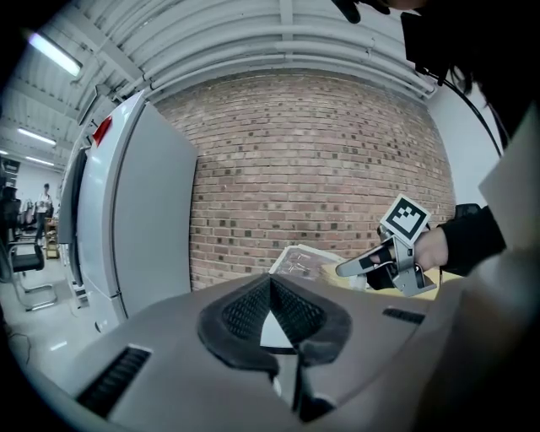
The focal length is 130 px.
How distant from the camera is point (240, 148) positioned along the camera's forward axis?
2.745 ft

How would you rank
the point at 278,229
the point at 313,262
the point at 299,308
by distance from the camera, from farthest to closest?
the point at 278,229, the point at 313,262, the point at 299,308

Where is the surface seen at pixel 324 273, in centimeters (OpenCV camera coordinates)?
(11.9, 12.9, 24.4)

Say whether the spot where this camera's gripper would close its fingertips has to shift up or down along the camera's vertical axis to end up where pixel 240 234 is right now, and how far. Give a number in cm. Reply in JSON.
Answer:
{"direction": "down", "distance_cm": 7.8}

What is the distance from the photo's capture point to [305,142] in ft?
2.597

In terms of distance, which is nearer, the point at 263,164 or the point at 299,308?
the point at 299,308

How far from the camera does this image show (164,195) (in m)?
0.552

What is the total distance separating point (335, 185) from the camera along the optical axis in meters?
0.755

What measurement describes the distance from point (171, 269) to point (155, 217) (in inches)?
12.51

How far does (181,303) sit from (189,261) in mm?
986

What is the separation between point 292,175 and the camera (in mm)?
787

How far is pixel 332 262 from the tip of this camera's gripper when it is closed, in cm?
19.2

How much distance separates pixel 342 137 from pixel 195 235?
1285mm

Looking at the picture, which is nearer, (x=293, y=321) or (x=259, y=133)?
(x=293, y=321)

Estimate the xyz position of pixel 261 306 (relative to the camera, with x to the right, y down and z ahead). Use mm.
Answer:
(-5, 77, 91)

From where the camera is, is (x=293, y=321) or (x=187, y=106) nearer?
(x=293, y=321)

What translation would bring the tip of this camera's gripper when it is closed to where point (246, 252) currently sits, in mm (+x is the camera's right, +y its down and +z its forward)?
(-147, 197, 676)

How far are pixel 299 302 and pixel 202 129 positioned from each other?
1.257 meters

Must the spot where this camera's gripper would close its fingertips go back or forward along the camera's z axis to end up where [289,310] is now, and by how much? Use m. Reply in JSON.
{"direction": "back", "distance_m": 0.033}

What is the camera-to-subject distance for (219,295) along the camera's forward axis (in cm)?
6.8

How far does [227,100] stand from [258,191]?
3.047 ft

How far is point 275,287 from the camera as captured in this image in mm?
96

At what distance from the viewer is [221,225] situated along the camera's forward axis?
81.4 centimetres

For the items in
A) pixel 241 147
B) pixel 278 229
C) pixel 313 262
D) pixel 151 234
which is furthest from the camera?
pixel 241 147

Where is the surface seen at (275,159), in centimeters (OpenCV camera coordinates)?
(4.6, -35.7, 80.4)

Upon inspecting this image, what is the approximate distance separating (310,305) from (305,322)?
1.5 cm

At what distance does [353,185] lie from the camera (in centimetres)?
74.1
